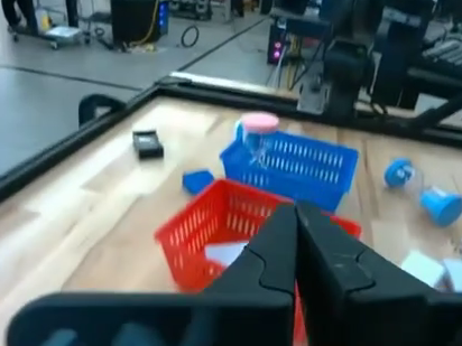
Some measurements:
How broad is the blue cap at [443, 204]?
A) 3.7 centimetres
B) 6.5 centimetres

A

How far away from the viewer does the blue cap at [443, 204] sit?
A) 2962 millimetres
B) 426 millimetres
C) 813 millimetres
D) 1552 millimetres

B

